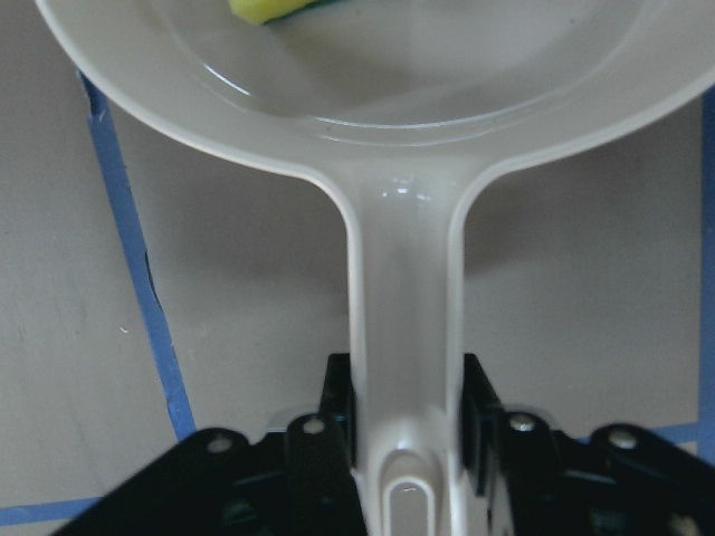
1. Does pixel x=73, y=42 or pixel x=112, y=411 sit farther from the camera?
pixel x=112, y=411
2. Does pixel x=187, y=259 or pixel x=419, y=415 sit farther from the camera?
pixel x=187, y=259
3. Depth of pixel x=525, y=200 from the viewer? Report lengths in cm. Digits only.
21.6
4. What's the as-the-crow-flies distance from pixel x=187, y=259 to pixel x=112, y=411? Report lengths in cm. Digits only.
8.3
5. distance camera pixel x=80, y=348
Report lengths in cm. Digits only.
23.3
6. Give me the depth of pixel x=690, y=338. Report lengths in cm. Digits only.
23.0
